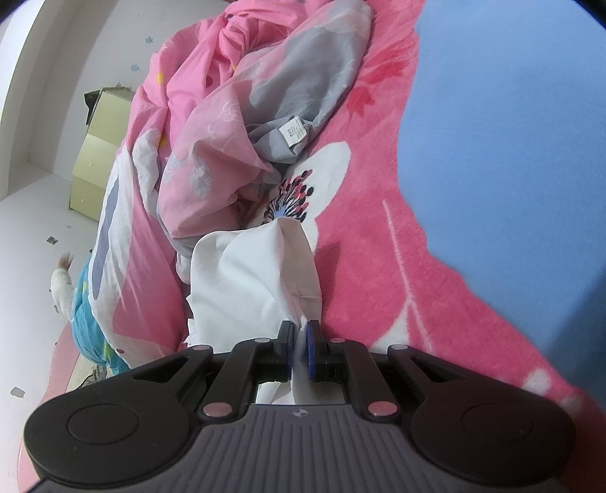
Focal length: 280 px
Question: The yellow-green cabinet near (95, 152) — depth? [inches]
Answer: Estimated at 61.0in.

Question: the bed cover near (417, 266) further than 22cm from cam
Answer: no

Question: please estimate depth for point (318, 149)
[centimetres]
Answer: Its depth is about 29.1cm.

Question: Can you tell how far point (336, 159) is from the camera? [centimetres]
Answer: About 24.4cm from the camera.

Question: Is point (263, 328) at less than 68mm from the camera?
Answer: no

